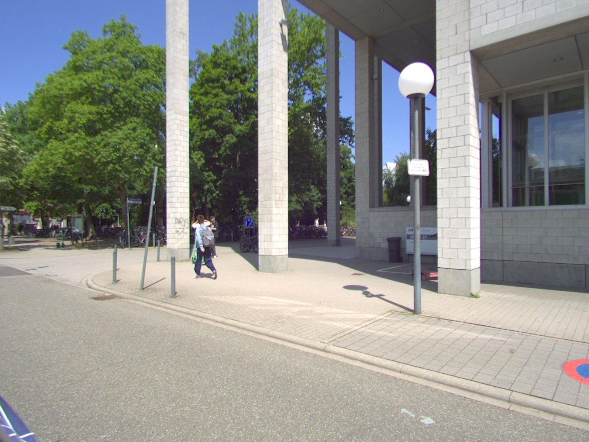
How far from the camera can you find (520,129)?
30.9 feet

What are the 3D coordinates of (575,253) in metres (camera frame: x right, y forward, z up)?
(6.21, 8.24, -0.69)

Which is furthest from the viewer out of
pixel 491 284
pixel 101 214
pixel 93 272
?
pixel 101 214

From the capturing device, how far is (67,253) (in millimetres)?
19756

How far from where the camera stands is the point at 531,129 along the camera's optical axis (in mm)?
9548

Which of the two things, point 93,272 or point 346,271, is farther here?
point 93,272

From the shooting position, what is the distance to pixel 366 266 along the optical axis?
12331 mm

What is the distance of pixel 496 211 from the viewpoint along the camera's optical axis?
365 inches

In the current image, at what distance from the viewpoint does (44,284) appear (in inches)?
386

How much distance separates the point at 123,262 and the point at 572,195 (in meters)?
15.0

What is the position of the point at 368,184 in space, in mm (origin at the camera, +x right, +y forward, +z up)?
(2980, 14966, 1439)

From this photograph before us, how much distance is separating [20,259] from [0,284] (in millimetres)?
9434

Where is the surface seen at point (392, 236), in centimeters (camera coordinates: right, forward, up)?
(367, 1387, -55)

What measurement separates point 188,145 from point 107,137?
8.19m

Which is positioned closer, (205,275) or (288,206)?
(205,275)

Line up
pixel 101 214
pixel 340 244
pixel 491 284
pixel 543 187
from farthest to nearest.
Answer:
pixel 101 214 → pixel 340 244 → pixel 543 187 → pixel 491 284

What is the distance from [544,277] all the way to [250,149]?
20.4m

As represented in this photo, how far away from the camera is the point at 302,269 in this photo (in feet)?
36.7

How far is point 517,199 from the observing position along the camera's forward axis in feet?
30.7

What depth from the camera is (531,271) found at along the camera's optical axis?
346 inches

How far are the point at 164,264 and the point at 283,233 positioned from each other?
5046 mm

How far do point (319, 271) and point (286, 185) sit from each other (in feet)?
8.82

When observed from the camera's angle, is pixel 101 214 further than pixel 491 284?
Yes
